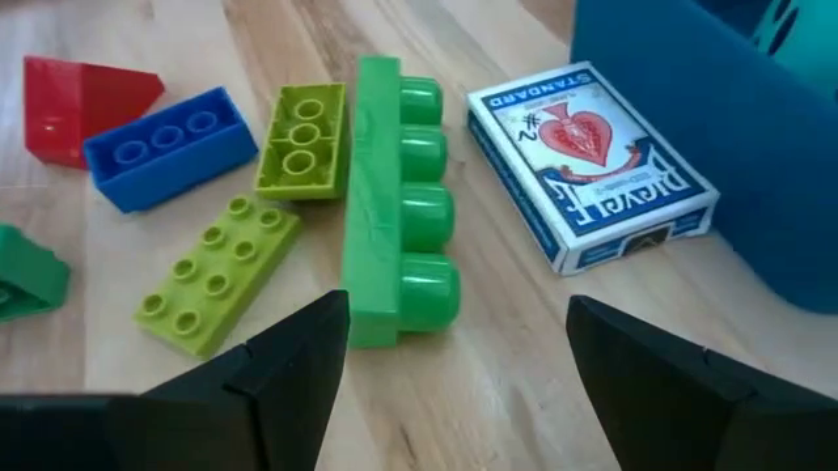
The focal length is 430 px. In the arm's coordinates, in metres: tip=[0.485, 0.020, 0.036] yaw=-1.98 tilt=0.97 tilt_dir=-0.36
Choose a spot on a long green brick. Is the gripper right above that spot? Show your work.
Long green brick: pixel (400, 276)
Going straight down, the gripper lands at: (459, 367)
Error right in the image ≈ -0.018 m
Error up in the image ≈ 0.021 m
Image right, in the arm's axes = (cos(yaw), sin(yaw)) = (cos(-1.98), sin(-1.98)) = (-0.398, -0.917)
Image up, in the arm's axes = (-sin(yaw), cos(yaw)) = (0.917, -0.398)
Move = error right × image right + error up × image up = -0.018 × (-0.398, -0.917) + 0.021 × (0.917, -0.398) = (0.026, 0.008) m
Target = tip + move = (0.485, 0.020) + (0.026, 0.008) = (0.511, 0.028) m
Length of the move = √(0.026² + 0.008²) = 0.027 m
Lined up (within 0.02 m)? 0.027 ≥ 0.02, so no
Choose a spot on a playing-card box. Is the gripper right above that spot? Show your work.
Playing-card box: pixel (612, 196)
Going straight down, the gripper lands at: (459, 367)
Error right in the image ≈ 0.061 m
Error up in the image ≈ 0.058 m
Image right, in the arm's axes = (cos(yaw), sin(yaw)) = (cos(-1.98), sin(-1.98)) = (-0.398, -0.917)
Image up, in the arm's axes = (-sin(yaw), cos(yaw)) = (0.917, -0.398)
Move = error right × image right + error up × image up = 0.061 × (-0.398, -0.917) + 0.058 × (0.917, -0.398) = (0.029, -0.079) m
Target = tip + move = (0.485, 0.020) + (0.029, -0.079) = (0.514, -0.059) m
Length of the move = √(0.029² + (-0.079)²) = 0.084 m
Lined up (within 0.02 m)? 0.084 ≥ 0.02, so no
